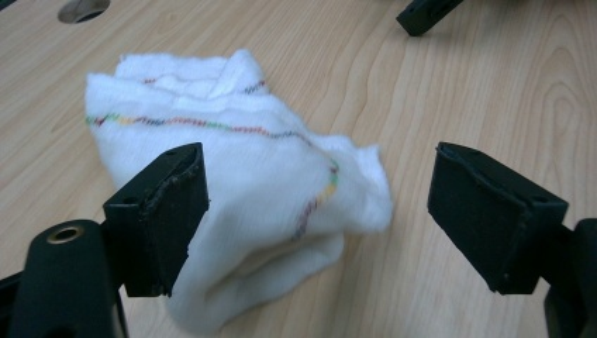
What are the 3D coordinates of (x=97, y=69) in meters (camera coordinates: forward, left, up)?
(0.240, 0.159, 0.079)

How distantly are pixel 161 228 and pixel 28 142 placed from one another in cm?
20.3

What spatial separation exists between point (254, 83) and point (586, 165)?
193 millimetres

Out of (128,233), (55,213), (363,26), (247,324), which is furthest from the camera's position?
(363,26)

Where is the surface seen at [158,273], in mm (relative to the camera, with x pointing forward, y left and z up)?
(70, 32, -24)

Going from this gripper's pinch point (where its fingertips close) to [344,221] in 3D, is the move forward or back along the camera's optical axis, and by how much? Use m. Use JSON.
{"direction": "forward", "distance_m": 0.032}

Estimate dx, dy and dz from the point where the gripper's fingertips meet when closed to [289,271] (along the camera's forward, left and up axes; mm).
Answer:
(36, 9, -53)

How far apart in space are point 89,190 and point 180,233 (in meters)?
0.14

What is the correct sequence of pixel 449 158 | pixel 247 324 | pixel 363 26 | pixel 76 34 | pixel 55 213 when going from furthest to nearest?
1. pixel 76 34
2. pixel 363 26
3. pixel 55 213
4. pixel 247 324
5. pixel 449 158

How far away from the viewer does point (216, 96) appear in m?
0.19

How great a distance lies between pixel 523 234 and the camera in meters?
0.07

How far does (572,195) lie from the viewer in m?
0.15

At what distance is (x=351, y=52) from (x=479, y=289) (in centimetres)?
17.2

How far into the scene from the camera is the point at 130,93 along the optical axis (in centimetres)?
18.8

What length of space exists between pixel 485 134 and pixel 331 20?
14.9cm

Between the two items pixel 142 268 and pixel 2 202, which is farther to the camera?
pixel 2 202

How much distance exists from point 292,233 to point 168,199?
64mm

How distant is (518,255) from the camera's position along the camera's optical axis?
0.07 meters

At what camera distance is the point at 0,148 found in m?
0.20

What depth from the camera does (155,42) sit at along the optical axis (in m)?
0.25

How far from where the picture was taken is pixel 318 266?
14.5cm

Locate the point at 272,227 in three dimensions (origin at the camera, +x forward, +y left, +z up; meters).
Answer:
(0.125, 0.011, -0.024)

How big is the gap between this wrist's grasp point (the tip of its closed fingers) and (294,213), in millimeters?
31

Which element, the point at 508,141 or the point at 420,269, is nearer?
the point at 420,269

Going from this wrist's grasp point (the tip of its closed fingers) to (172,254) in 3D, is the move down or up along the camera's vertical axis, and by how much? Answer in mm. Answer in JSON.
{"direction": "down", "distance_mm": 26}

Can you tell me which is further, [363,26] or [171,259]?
[363,26]

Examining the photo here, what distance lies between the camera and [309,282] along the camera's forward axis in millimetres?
143
